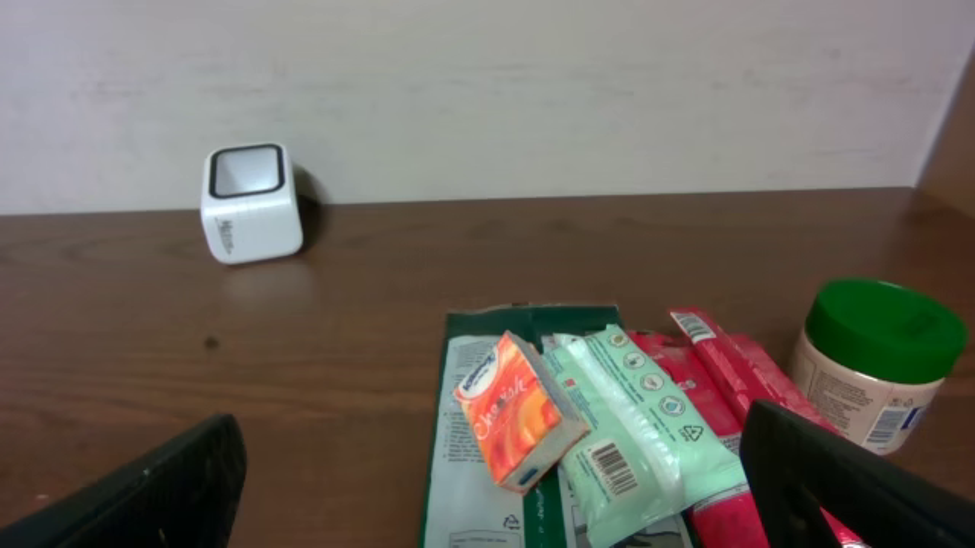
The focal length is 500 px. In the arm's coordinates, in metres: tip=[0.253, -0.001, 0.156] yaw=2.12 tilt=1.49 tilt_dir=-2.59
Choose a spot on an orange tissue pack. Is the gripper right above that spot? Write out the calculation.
Orange tissue pack: at (526, 420)
Going straight down, the gripper lands: below the image
Offset right in the image ~ 0.017 m
Offset up in the image ~ 0.114 m
Image right, in the arm's axes = (cos(yaw), sin(yaw)) = (cos(2.12), sin(2.12)) = (-0.522, 0.853)
Image up, in the arm's axes = (-sin(yaw), cos(yaw)) = (-0.853, -0.522)
Move = offset right * image right + offset up * image up = 0.017 * (-0.522, 0.853) + 0.114 * (-0.853, -0.522) = (-0.106, -0.045) m
Target = tip + move = (0.253, -0.001) + (-0.106, -0.045) = (0.147, -0.046) m
Distance to move = sqrt((-0.106)**2 + (-0.045)**2) = 0.115 m
Lined up (within 0.02 m)? 0.115 >= 0.02, so no
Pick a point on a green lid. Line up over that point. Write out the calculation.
Green lid: at (881, 329)
Going straight down, the gripper lands: below the image
Offset right in the image ~ 0.202 m
Offset up in the image ~ 0.142 m
Image right, in the arm's axes = (cos(yaw), sin(yaw)) = (cos(2.12), sin(2.12)) = (-0.522, 0.853)
Image up, in the arm's axes = (-sin(yaw), cos(yaw)) = (-0.853, -0.522)
Move = offset right * image right + offset up * image up = 0.202 * (-0.522, 0.853) + 0.142 * (-0.853, -0.522) = (-0.227, 0.098) m
Target = tip + move = (0.253, -0.001) + (-0.227, 0.098) = (0.026, 0.097) m
Distance to move = sqrt((-0.227)**2 + 0.098**2) = 0.247 m
Lined up to begin with (within 0.02 m)? 0.247 >= 0.02, so no
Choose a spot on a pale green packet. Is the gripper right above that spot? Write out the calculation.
Pale green packet: at (651, 463)
Going straight down, the gripper lands: below the image
Offset right in the image ~ 0.077 m
Offset up in the image ~ 0.098 m
Image right, in the arm's axes = (cos(yaw), sin(yaw)) = (cos(2.12), sin(2.12)) = (-0.522, 0.853)
Image up, in the arm's axes = (-sin(yaw), cos(yaw)) = (-0.853, -0.522)
Move = offset right * image right + offset up * image up = 0.077 * (-0.522, 0.853) + 0.098 * (-0.853, -0.522) = (-0.124, 0.015) m
Target = tip + move = (0.253, -0.001) + (-0.124, 0.015) = (0.129, 0.014) m
Distance to move = sqrt((-0.124)**2 + 0.015**2) = 0.125 m
Lined up (within 0.02 m)? 0.125 >= 0.02, so no
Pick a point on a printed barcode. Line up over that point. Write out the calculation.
Printed barcode: at (607, 457)
Going straight down, the gripper lands: below the image
Offset right in the image ~ 0.056 m
Offset up in the image ~ 0.104 m
Image right, in the arm's axes = (cos(yaw), sin(yaw)) = (cos(2.12), sin(2.12)) = (-0.522, 0.853)
Image up, in the arm's axes = (-sin(yaw), cos(yaw)) = (-0.853, -0.522)
Move = offset right * image right + offset up * image up = 0.056 * (-0.522, 0.853) + 0.104 * (-0.853, -0.522) = (-0.118, -0.007) m
Target = tip + move = (0.253, -0.001) + (-0.118, -0.007) = (0.135, -0.008) m
Distance to move = sqrt((-0.118)**2 + (-0.007)**2) = 0.118 m
Lined up to begin with (within 0.02 m)? 0.118 >= 0.02, so no
